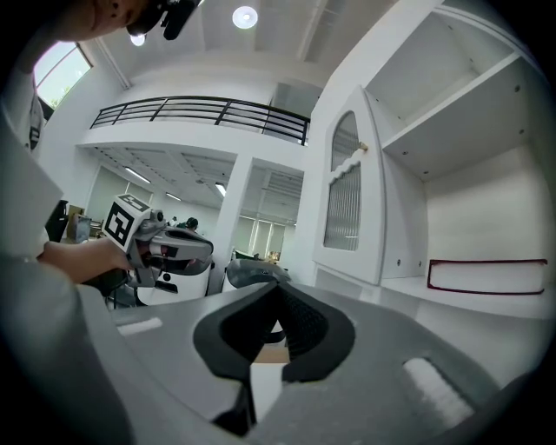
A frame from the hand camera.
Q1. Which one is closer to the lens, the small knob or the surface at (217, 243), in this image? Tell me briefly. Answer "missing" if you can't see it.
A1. Looks like the small knob.

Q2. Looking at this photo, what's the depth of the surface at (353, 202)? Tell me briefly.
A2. 1.1 ft, roughly.

